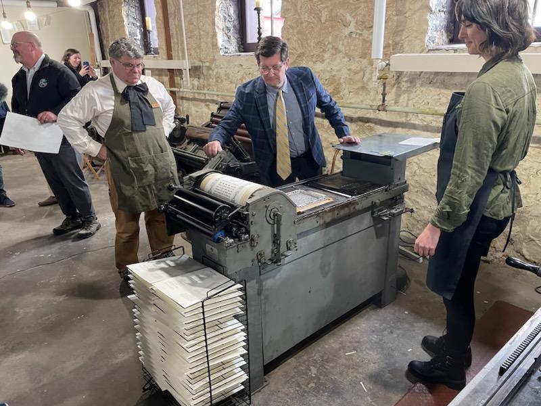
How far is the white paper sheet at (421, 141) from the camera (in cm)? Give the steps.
Opposite edges: (402, 140), (439, 142)
True span: about 18.3 cm
Apparent span = sqrt((439 - 402)^2 + (142 - 140)^2) = 37 px
Focal length: about 410 px
Distance = focal length * true span / apparent span = 410 * 18.3 / 37 = 202.8 cm
